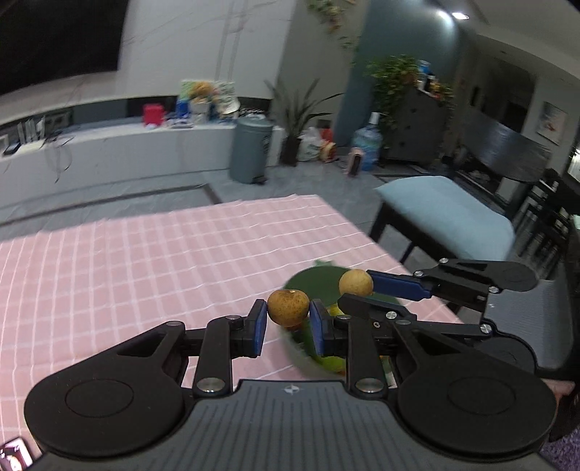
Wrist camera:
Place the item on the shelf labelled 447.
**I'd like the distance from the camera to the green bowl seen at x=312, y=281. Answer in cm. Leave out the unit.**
37.5

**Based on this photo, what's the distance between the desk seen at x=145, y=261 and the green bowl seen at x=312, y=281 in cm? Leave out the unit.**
27.6

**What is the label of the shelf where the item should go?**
447

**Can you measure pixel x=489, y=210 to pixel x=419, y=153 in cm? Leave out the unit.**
233.2

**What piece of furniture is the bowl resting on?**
the table

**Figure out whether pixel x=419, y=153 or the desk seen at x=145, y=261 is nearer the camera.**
desk seen at x=145, y=261

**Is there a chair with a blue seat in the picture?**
yes, on the right

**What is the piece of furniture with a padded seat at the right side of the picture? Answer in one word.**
chair

